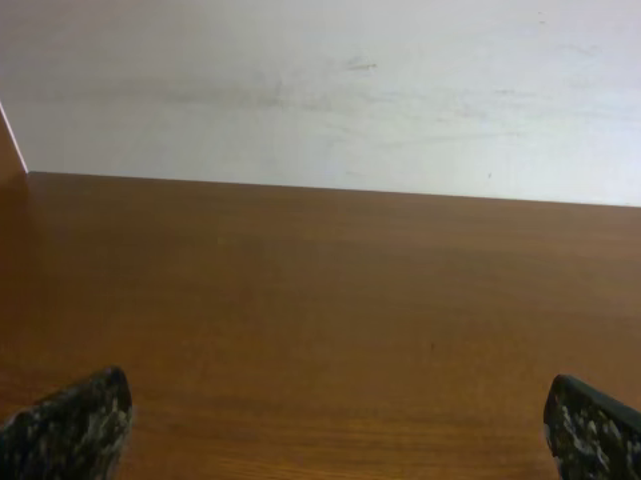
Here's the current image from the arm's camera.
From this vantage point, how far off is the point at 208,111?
Around 61.4 centimetres.
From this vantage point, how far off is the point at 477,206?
Around 58.5 centimetres.
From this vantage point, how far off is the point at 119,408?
Around 9.3 centimetres.
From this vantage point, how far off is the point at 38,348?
Around 36.5 centimetres.
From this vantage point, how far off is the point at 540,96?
Around 53.3 centimetres.
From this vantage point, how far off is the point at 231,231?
Around 53.5 centimetres.
